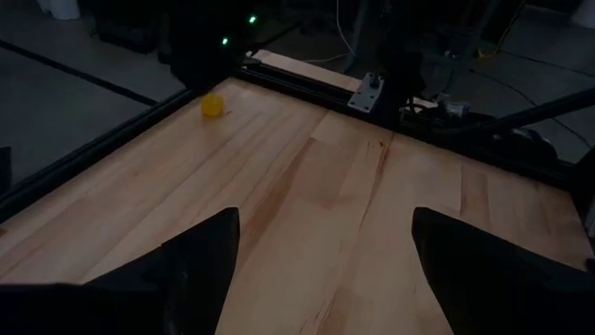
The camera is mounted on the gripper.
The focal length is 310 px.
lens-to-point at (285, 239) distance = 1.3 feet
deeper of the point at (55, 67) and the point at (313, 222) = the point at (55, 67)
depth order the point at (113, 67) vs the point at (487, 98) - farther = the point at (487, 98)
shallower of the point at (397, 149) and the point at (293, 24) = the point at (397, 149)
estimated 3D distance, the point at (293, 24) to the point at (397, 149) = 10.7 feet
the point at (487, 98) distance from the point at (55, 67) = 11.9 feet
